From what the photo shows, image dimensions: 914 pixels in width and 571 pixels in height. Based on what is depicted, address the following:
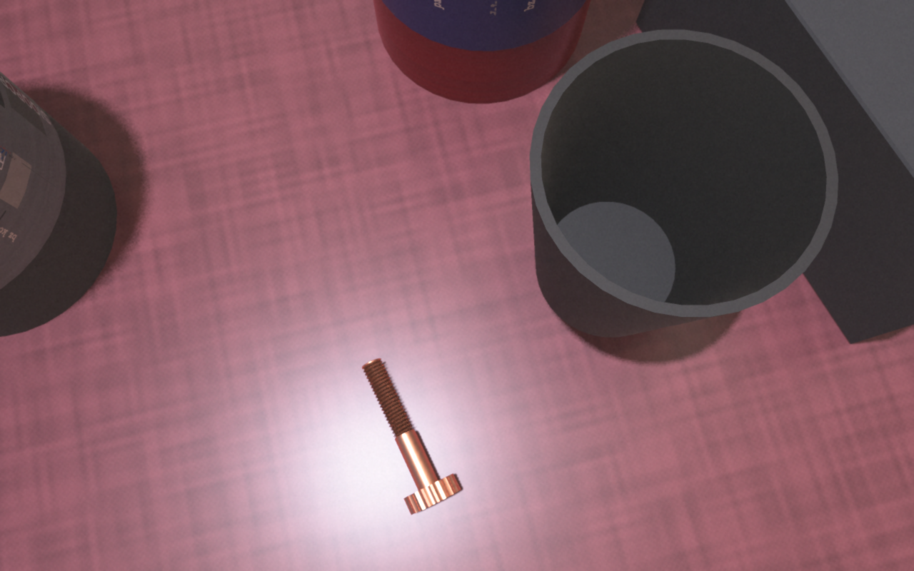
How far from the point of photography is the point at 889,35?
0.223 metres

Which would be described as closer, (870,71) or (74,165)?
(870,71)

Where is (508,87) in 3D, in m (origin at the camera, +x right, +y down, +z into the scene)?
(0.020, -0.078, 0.295)

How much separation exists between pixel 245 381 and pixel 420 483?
7.7 cm

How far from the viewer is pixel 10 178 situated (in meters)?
0.224

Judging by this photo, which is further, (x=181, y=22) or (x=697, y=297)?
(x=181, y=22)

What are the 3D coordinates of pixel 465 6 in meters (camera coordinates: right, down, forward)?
(0.003, -0.091, 0.242)

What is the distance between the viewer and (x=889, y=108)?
0.217 metres

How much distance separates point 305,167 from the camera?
0.299 m

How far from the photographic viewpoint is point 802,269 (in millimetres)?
187

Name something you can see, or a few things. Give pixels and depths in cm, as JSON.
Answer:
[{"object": "bolt", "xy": [408, 443], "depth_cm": 26.0}]

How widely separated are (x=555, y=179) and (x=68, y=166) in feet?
0.551

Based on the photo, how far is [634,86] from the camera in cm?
22.2

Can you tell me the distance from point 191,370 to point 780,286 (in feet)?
0.674

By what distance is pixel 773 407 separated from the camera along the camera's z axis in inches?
10.90

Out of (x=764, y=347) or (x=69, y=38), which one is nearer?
(x=764, y=347)

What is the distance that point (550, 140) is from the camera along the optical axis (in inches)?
8.30

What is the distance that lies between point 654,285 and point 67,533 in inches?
9.13
